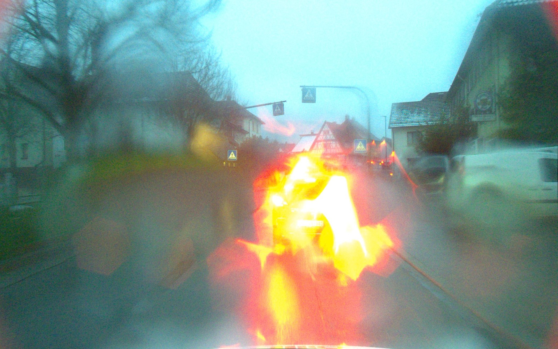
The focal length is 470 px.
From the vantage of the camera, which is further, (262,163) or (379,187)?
(262,163)

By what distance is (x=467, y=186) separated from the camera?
11321 mm

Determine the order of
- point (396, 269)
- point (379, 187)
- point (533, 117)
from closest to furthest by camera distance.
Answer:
point (396, 269) → point (533, 117) → point (379, 187)

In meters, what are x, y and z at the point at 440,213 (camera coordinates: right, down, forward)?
(4.89, 1.25, 14.64)

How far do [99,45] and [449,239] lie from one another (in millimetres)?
8982

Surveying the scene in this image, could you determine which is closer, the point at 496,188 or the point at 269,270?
the point at 269,270

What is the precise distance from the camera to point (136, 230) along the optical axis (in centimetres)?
1176

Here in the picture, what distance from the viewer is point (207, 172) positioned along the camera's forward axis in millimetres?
44017

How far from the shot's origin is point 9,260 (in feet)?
24.7

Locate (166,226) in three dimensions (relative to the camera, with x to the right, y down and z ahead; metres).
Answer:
(-3.27, 1.45, 13.15)

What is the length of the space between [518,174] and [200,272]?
317 inches

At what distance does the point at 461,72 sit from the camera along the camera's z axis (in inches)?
1310

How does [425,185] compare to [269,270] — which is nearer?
[269,270]

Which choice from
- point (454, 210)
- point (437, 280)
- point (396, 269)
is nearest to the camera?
point (437, 280)

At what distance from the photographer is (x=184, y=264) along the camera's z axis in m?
7.55

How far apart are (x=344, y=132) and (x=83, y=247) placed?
64.8 feet

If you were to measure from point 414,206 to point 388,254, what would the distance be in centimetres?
958

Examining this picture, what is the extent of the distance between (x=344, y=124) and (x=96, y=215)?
18480mm

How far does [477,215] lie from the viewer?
11.4 m

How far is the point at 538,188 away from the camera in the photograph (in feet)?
36.0

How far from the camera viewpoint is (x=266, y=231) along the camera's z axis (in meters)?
9.28

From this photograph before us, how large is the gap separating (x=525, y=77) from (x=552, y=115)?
190 centimetres

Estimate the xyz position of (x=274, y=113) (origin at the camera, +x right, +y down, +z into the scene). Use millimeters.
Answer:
(-678, -4105, 34614)
